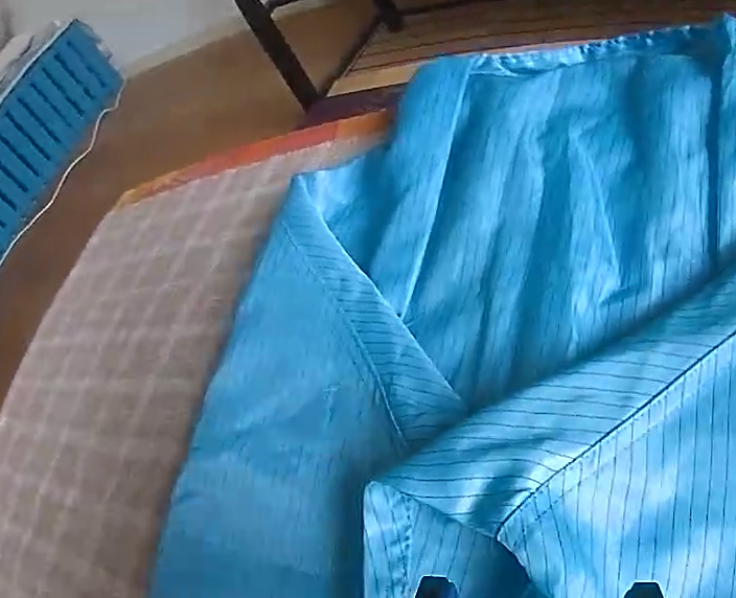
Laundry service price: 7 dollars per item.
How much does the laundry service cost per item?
The laundry service costs 7 dollars per item.
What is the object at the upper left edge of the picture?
It is a blue slatted crate or basket.
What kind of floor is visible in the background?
A brown wooden-looking floor
The spot at pixel column 414, row 55 is how far from the camera in mm? A rough figure will do.
The depth is 1093 mm.
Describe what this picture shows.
A shiny blue garment with thin dark stripes is spread out on a pale checked cloth, with a wooden floor, a blue slatted object and dark furniture legs behind it.
What is the distance between the camera and the spot at pixel column 88, row 135 in mm? A rough figure will do.
Its depth is about 1935 mm.
